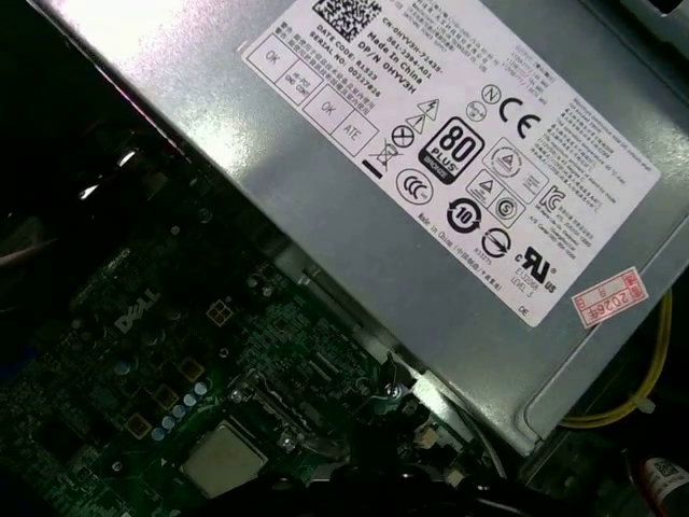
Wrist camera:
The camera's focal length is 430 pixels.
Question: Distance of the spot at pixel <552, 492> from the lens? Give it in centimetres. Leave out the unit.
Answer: 23.0

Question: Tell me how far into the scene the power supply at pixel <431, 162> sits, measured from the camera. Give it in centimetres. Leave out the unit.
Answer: 8.3

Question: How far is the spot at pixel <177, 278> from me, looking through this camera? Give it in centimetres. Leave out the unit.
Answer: 21.7

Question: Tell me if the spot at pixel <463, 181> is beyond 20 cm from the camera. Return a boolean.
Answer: false

